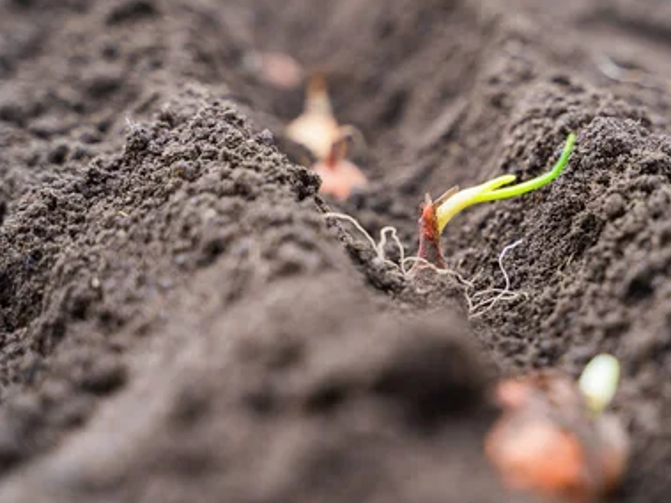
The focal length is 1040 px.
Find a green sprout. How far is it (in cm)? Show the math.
Location: (475, 197)
Endpoints: (420, 234), (574, 146)
Apparent size = sqrt((574 - 420)^2 + (234 - 146)^2) = 177 px
Physical size: about 4.5 cm
Distance from the camera = focal length * physical size / apparent size = 1040 * 4.5 / 177 = 26.4 cm
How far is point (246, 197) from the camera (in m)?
0.244
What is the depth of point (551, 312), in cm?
25.3
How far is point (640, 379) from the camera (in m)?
0.221
